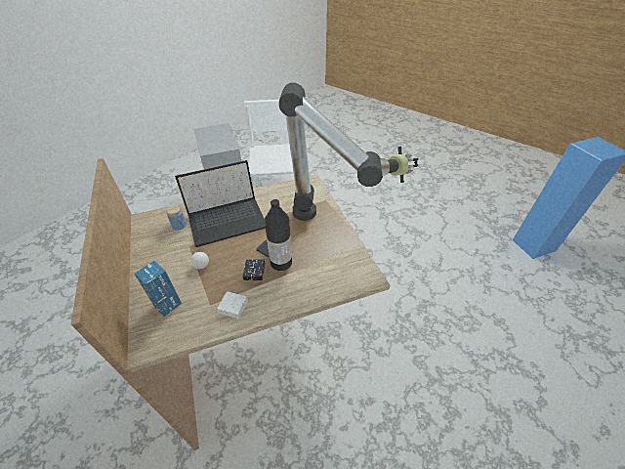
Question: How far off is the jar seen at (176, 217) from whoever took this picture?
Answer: 142 cm

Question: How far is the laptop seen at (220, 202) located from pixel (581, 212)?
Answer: 241 cm

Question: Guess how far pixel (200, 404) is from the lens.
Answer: 183 cm

